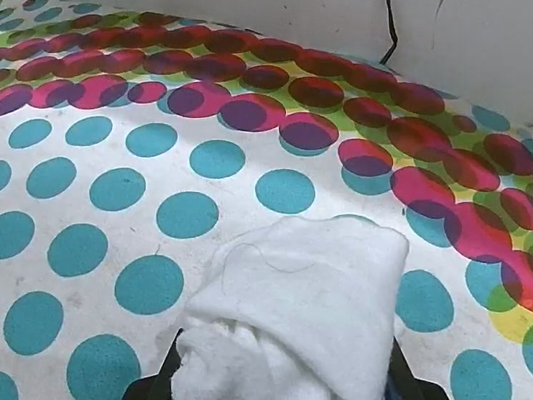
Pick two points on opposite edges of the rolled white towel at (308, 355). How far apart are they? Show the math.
Physical size ~ 4.7 cm
Edges: (178, 336), (388, 367)
Size in pixels = sqrt((388 - 178)**2 + (367 - 336)**2) = 212 px
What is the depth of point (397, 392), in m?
0.089
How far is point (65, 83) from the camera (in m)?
0.226
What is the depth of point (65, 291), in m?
0.142
